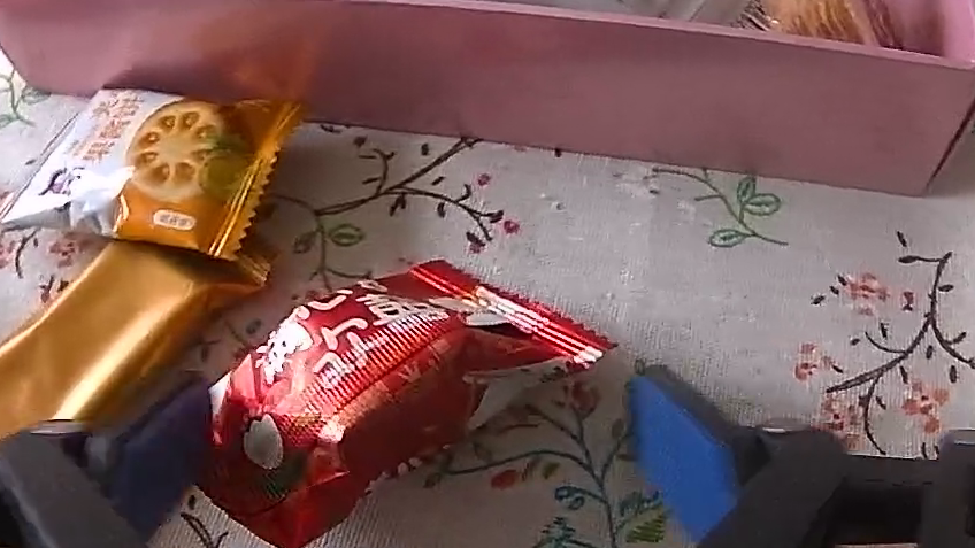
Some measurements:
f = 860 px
Q1. How wide does the red snack pack at x=376, y=377 measure? Use a full sentence.
A1. For the red snack pack at x=376, y=377, the width is 3.0 cm.

Q2. Longest visible extent of the red snack pack at x=376, y=377? Use a full sentence.
A2. Measured along its longest side, the red snack pack at x=376, y=377 is about 5.9 cm.

Q3. I want to know how far the red snack pack at x=376, y=377 is from the yellow biscuit packet at x=146, y=164. Use a full sentence.
A3. The distance separating the red snack pack at x=376, y=377 and the yellow biscuit packet at x=146, y=164 is roughly 9.2 cm.

